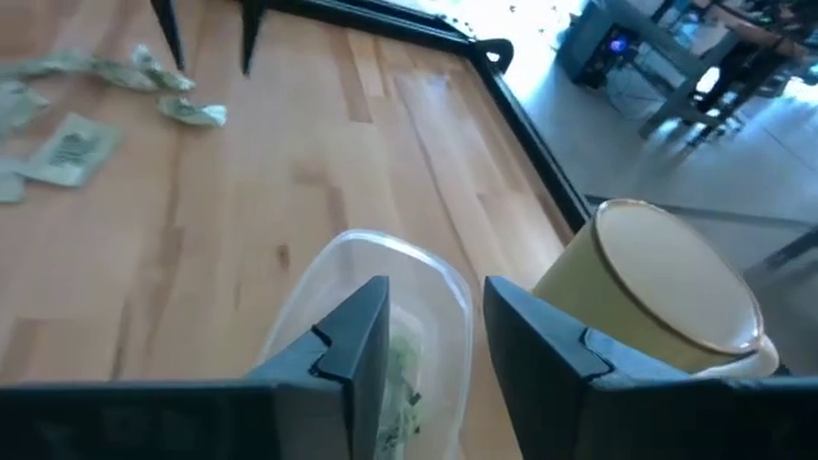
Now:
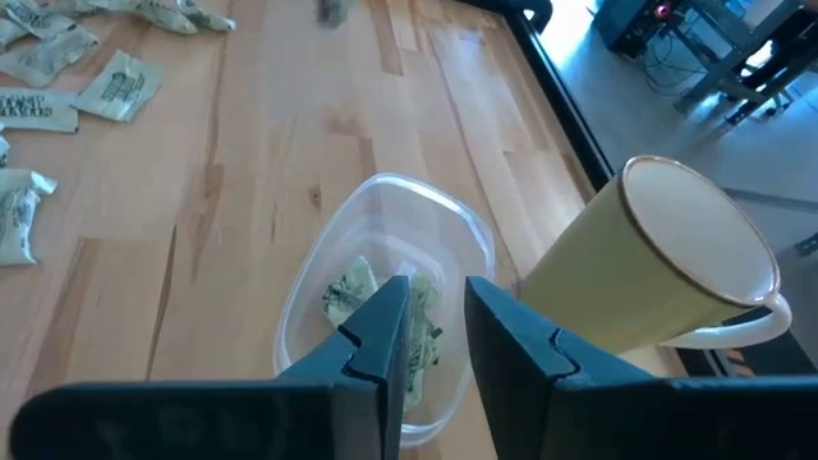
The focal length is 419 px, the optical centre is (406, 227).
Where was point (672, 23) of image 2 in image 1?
[629, 56]
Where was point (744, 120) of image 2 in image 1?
[703, 143]
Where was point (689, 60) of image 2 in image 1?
[647, 90]
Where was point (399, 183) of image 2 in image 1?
[372, 239]
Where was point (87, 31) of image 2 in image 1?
[37, 94]
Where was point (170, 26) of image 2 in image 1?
[129, 83]
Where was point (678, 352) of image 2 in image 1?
hidden
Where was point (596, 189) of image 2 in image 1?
[573, 231]
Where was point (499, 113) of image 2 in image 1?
[469, 155]
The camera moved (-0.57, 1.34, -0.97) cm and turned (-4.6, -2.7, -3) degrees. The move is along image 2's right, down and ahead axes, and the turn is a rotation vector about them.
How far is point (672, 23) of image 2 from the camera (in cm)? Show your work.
Same point in image 1: (629, 56)
Lens distortion: small
Without the rotation = (629, 56) rotated by (4.6, 2.7, 3) degrees = (674, 23)
Parallax in x = 674 - 672 = 2 px, too small to triangulate
Depth by eye: about 289.4 cm
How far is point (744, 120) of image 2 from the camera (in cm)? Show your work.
Same point in image 1: (703, 143)
Lens distortion: small
Without the rotation = (703, 143) rotated by (4.6, 2.7, 3) degrees = (745, 121)
Parallax in x = 745 - 744 = 1 px, too small to triangulate
Depth by eye: about 308.3 cm
